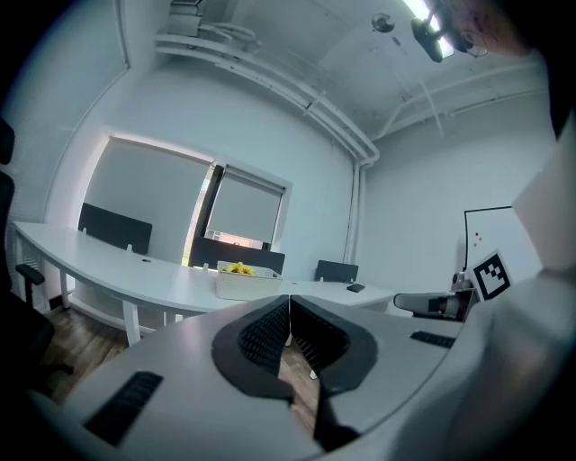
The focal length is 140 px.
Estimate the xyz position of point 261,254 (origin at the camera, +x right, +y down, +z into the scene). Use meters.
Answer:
(-0.233, 0.212, 1.162)

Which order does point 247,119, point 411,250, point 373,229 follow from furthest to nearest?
1. point 373,229
2. point 411,250
3. point 247,119

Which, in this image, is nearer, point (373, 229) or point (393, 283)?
point (393, 283)

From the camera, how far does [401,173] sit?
63.30 inches

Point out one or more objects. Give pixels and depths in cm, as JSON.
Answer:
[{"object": "basket", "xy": [245, 284], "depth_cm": 63.3}]

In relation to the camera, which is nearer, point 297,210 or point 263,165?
point 263,165

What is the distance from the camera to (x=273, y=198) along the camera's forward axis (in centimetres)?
154.4

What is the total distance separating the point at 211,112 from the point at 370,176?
2454 millimetres

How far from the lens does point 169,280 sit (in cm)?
56.6

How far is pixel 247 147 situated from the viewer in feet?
3.942

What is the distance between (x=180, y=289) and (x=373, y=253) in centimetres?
215.1

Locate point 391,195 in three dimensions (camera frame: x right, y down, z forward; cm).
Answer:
(153.0, -51.2, 171.6)

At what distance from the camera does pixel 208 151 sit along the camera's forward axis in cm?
104.3

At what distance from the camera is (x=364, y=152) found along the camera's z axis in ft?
6.027

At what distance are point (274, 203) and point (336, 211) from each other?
0.863 metres

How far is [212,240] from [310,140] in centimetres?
169.8

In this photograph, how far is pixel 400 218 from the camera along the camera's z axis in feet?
5.078

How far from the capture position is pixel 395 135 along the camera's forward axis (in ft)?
5.678
